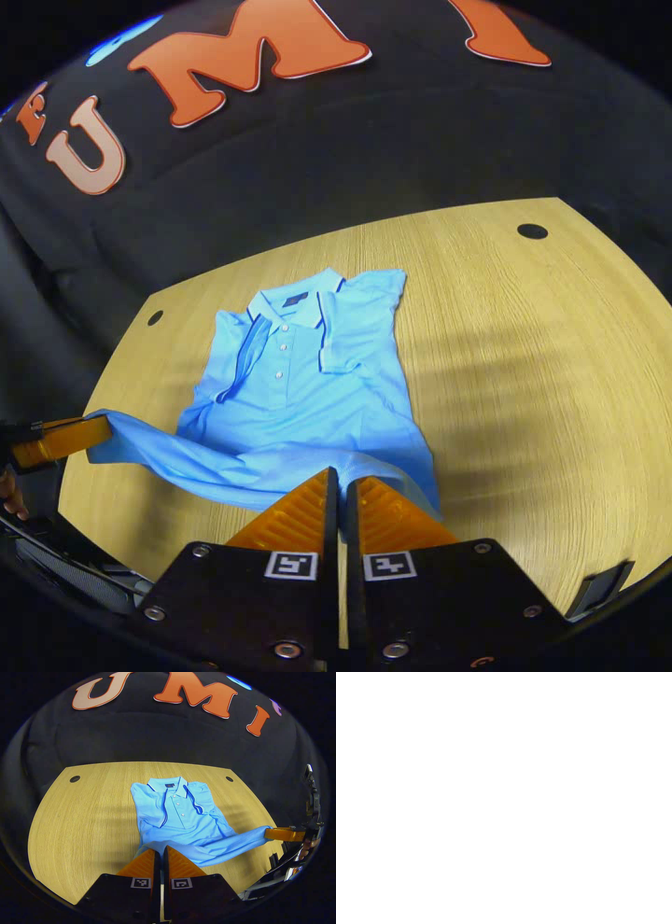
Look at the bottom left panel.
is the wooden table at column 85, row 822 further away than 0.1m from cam Yes
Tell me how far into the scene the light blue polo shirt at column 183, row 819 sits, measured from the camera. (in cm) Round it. 35cm
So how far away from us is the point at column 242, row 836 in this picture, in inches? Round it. 10in
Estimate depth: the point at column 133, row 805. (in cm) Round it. 36cm
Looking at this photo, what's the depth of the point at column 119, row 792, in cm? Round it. 39cm
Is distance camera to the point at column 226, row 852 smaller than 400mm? Yes
